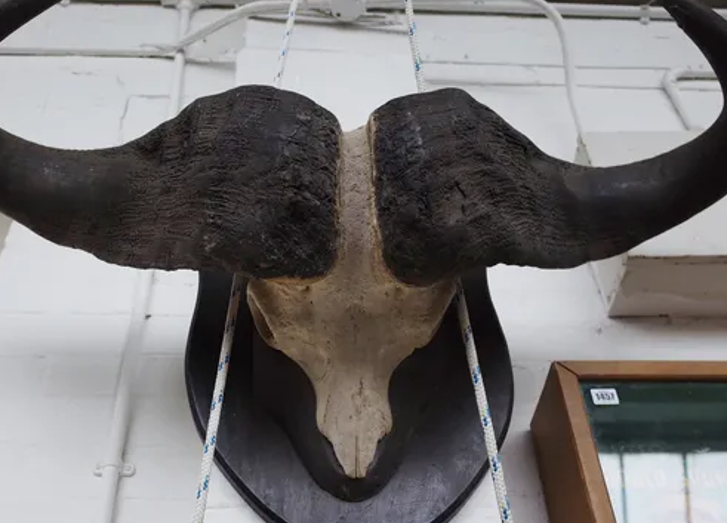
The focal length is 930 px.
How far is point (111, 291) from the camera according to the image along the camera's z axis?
1.59 m

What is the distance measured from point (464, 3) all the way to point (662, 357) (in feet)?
3.67

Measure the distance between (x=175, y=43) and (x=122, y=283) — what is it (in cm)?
72

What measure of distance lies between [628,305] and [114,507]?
2.93 feet

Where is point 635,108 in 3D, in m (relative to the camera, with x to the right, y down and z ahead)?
(0.61, -0.34, 2.08)

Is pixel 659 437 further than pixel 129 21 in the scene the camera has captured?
No

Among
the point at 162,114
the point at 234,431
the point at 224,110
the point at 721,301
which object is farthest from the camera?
the point at 162,114

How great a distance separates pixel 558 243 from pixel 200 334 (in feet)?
1.87

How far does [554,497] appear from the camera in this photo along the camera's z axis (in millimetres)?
1335

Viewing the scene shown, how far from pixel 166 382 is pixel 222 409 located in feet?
0.61

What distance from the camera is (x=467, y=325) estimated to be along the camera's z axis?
49.0 inches

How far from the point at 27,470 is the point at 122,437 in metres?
0.14

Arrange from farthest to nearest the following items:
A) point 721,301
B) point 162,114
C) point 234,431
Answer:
point 162,114
point 721,301
point 234,431

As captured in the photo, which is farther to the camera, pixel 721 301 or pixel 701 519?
pixel 721 301

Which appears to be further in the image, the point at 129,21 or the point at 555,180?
the point at 129,21

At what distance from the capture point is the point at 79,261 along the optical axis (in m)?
1.64

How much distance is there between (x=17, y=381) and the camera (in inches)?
57.2

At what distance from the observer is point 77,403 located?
1440mm

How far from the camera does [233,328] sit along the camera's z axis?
128cm

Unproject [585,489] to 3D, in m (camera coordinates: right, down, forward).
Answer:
(0.29, 0.30, 1.23)

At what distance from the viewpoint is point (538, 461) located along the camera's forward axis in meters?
1.41

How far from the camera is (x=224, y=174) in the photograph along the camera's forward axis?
41.1 inches

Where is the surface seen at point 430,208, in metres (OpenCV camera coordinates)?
(0.07, -0.06, 1.02)
